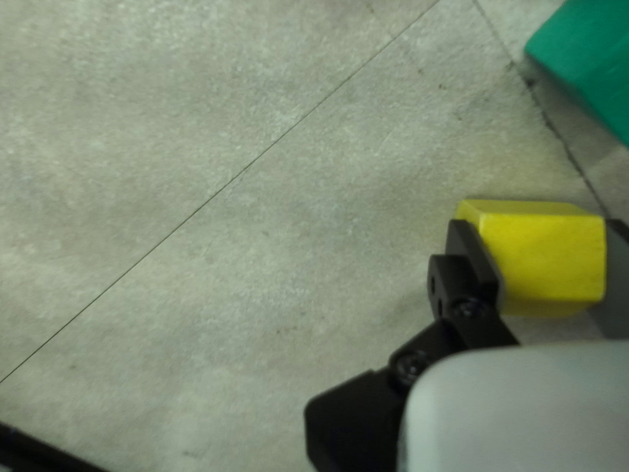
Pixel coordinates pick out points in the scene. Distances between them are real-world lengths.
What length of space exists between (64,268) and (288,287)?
9.3cm

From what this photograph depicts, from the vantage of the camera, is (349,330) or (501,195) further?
(349,330)

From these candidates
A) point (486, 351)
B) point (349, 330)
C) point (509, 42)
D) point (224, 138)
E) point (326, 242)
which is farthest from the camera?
point (349, 330)

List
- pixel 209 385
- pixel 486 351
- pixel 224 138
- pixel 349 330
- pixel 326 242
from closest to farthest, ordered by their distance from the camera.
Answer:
pixel 486 351, pixel 224 138, pixel 326 242, pixel 349 330, pixel 209 385

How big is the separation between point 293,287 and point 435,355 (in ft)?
0.349

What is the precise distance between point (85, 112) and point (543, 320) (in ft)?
0.665

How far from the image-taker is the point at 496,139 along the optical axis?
0.523 feet

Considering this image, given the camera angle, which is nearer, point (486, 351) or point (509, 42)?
point (486, 351)

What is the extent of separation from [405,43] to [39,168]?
0.135 meters

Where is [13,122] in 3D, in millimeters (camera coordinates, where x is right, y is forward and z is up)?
(-101, 165, 38)

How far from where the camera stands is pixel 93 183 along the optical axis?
0.177 meters

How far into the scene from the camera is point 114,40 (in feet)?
0.485

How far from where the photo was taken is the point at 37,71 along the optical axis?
15.5 cm

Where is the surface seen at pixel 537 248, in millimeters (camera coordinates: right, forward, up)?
(70, 144, -4)

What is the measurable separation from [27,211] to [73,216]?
0.017 m

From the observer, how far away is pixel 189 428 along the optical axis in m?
0.264

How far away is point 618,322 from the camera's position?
0.431 ft

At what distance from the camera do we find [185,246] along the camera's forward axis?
0.192 metres

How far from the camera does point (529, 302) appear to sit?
0.481 ft

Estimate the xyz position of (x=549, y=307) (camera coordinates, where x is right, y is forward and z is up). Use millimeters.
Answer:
(78, 151, -24)

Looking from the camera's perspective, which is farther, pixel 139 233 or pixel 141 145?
pixel 139 233

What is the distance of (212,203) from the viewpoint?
18.0 centimetres

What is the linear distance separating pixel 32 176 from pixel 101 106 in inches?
1.63
